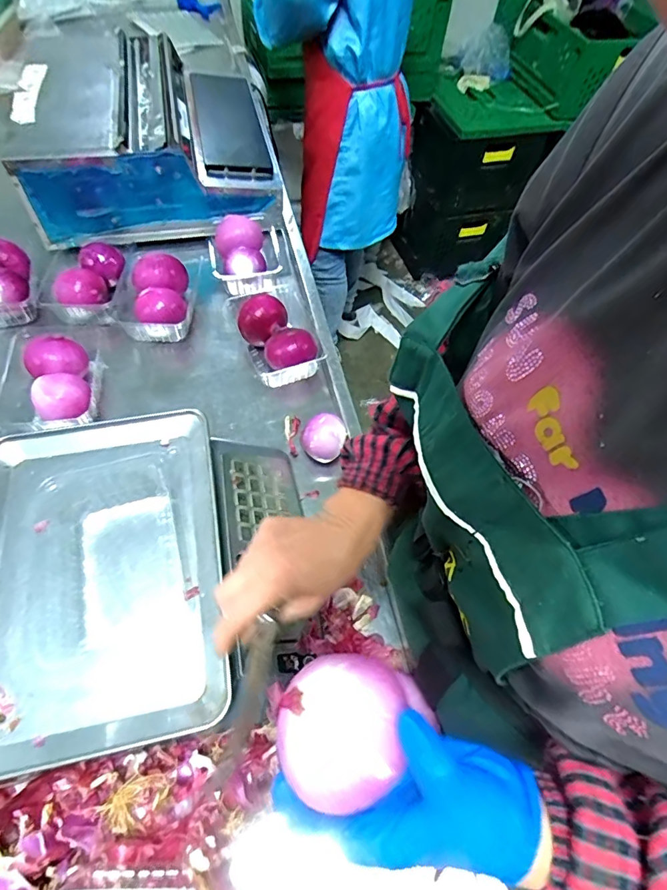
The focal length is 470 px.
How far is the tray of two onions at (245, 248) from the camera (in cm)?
80.9
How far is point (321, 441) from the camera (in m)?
0.598
